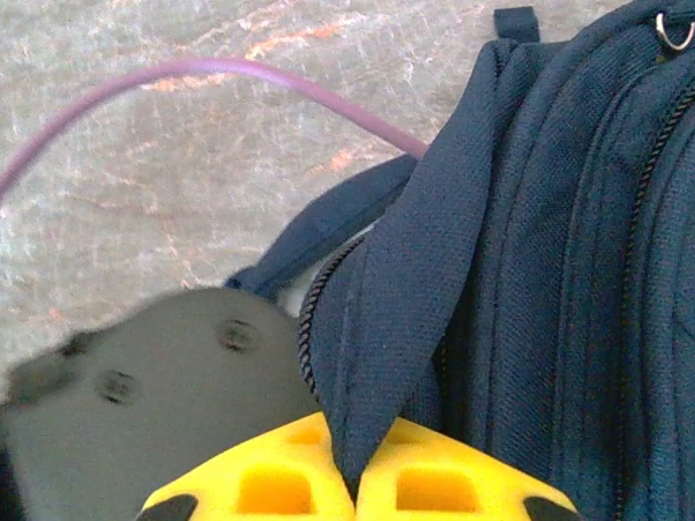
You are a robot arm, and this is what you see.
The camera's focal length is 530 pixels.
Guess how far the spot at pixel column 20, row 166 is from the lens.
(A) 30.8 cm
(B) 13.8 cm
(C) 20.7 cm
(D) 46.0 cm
D
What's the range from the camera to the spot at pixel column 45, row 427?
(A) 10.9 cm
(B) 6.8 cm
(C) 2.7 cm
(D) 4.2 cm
A
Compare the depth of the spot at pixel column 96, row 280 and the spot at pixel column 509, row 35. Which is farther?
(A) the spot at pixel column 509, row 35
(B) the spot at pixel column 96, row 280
B
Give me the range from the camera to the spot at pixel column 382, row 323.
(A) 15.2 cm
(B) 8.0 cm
B
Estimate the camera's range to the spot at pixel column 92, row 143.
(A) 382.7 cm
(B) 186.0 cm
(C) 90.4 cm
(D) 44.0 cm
D
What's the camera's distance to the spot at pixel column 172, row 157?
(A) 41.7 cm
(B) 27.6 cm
A
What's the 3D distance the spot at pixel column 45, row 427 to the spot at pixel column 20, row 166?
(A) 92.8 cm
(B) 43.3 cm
B
